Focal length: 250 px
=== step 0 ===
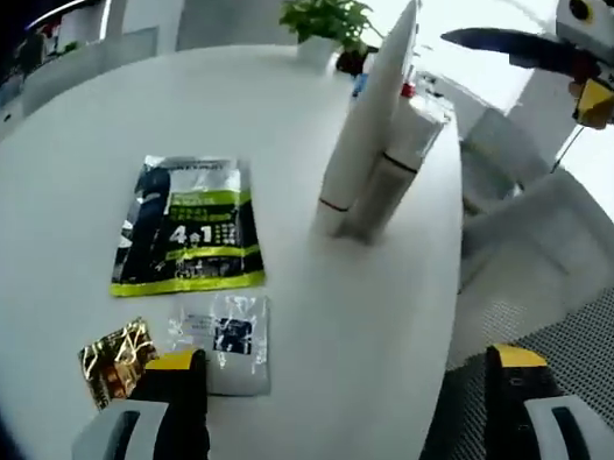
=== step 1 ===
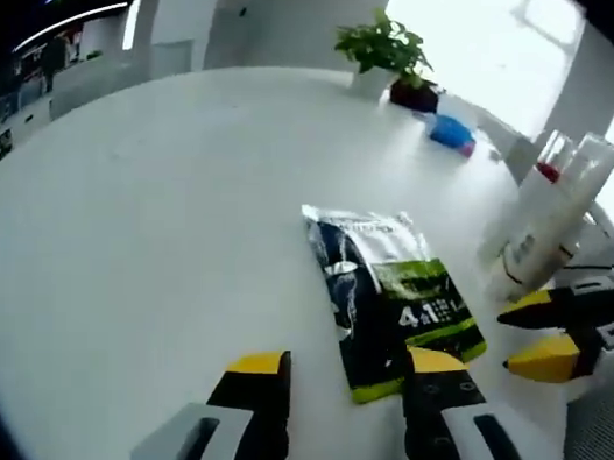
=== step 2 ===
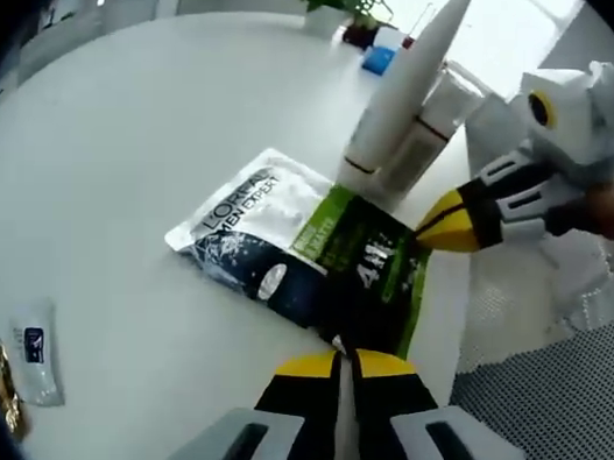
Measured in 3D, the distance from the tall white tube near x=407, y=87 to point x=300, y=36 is 27.4 inches.
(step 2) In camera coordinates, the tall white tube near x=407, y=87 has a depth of 4.6 inches.
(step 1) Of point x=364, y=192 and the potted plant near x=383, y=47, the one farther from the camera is the potted plant near x=383, y=47.
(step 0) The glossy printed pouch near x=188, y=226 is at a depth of 7.0 inches.
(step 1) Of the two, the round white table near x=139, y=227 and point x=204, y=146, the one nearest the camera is the round white table near x=139, y=227.
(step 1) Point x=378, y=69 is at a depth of 28.3 inches.
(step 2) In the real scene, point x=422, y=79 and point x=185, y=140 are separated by 7.2 inches, point to point.
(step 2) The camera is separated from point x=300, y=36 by 22.9 inches.
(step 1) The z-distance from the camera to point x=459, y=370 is 2.9 inches.
